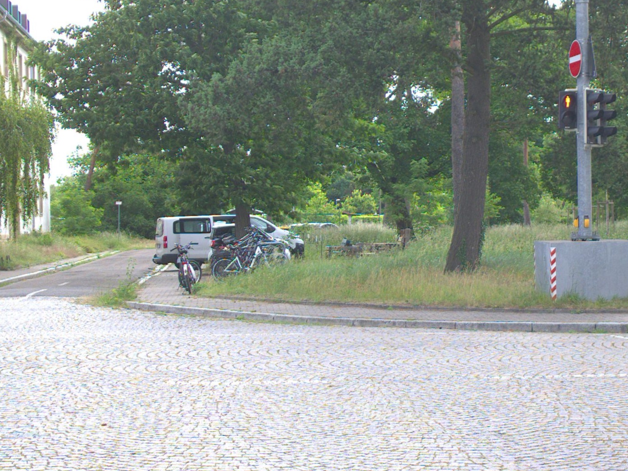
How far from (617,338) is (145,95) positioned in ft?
86.9

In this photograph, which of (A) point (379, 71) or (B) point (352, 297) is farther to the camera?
(A) point (379, 71)

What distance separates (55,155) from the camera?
55.2 m

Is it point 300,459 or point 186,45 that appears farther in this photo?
point 186,45

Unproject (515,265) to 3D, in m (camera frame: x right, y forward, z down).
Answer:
(4.16, 32.00, 0.63)

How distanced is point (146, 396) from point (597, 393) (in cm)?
389

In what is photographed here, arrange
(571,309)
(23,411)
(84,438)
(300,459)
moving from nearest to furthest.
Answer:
(300,459) → (84,438) → (23,411) → (571,309)

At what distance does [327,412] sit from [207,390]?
1.87 m

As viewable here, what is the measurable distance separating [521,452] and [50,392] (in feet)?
16.7

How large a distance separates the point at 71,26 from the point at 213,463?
36277 millimetres

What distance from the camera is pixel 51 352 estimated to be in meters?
17.9

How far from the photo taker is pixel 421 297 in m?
25.9

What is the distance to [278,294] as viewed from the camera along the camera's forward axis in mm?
28385

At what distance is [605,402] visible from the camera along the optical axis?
12746mm

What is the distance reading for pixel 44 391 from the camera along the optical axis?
45.4 feet

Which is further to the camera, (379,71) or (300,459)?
(379,71)

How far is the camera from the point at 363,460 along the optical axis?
31.9 ft

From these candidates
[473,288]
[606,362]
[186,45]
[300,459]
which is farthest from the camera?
[186,45]

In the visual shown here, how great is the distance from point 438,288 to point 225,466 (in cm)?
1734

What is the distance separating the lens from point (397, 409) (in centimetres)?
1239

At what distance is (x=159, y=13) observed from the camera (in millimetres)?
42027

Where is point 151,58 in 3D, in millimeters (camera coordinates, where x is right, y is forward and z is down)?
(-4677, 44766, -5084)

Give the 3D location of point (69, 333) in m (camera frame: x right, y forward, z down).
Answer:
(-3.30, 20.93, 1.31)
